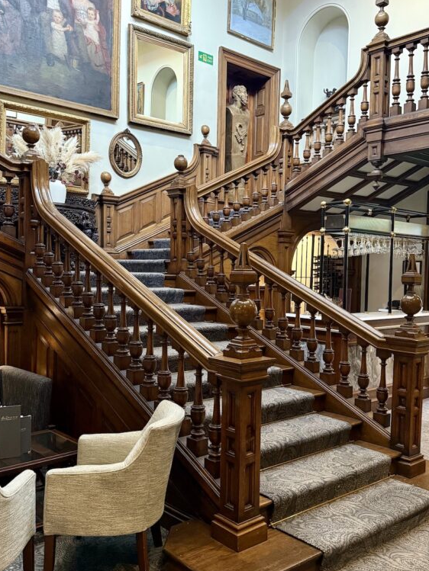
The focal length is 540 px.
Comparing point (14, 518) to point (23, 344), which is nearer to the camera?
point (14, 518)

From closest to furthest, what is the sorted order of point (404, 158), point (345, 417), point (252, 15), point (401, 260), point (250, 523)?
point (250, 523) → point (345, 417) → point (404, 158) → point (401, 260) → point (252, 15)

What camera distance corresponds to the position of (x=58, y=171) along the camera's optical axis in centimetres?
566

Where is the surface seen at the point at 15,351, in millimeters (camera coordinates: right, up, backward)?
(-1741, -576, -4789)

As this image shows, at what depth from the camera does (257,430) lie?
116 inches

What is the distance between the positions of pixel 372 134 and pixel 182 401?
13.9ft

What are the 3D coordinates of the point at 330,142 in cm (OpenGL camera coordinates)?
(145, 180, -680)

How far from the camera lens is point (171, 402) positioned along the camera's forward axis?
3105 mm

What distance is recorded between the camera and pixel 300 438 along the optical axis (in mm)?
3815

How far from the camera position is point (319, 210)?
7.42 metres

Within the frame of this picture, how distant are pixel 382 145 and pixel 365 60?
107 cm

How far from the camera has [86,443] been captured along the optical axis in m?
3.21

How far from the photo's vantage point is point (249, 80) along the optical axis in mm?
10718

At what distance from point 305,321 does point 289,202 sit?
70.8 inches

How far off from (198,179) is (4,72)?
2914 mm

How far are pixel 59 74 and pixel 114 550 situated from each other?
21.1ft

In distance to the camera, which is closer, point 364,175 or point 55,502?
point 55,502

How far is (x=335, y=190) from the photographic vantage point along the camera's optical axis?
735 cm

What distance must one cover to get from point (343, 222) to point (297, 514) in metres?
4.04

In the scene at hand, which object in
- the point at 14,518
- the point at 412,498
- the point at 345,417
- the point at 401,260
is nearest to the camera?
the point at 14,518

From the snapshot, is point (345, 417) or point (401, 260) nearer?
point (345, 417)

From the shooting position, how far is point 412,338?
12.7ft

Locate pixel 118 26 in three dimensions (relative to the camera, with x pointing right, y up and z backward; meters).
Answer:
(-1.43, 3.89, -8.21)
